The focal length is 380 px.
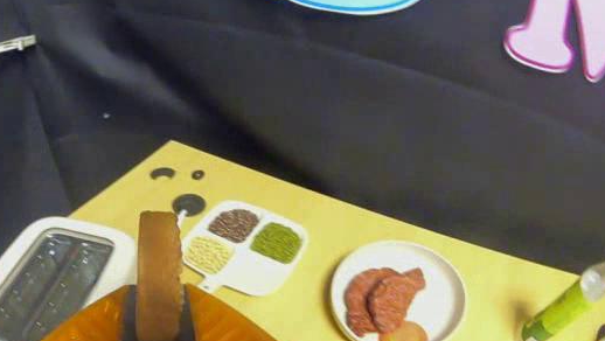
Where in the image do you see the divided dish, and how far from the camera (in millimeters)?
(250, 243), 539 millimeters

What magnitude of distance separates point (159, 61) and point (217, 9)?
18.6cm

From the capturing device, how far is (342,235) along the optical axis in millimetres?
607

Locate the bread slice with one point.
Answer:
(159, 276)

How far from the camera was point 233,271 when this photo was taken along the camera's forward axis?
49.0 centimetres

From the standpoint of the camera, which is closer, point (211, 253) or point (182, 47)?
point (211, 253)

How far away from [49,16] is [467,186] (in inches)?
35.86

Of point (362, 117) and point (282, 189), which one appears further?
point (282, 189)

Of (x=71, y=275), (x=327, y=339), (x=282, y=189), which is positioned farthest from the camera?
(x=282, y=189)

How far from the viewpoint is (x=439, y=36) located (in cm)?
50.4

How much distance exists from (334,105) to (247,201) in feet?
0.76

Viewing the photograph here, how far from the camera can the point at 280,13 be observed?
1.813ft

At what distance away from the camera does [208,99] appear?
69.8 cm

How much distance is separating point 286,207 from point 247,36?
0.33 metres

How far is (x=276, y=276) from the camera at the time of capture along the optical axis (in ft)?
1.64

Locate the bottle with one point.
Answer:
(572, 299)

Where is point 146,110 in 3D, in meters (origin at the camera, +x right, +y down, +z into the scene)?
(-0.335, -0.151, 0.773)

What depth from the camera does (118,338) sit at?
9.6cm

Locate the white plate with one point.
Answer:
(432, 296)

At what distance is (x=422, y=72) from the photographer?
544 mm

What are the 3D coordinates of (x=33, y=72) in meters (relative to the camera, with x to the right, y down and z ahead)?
(-0.592, -0.254, 0.678)

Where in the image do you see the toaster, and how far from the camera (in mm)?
(42, 289), 255 mm
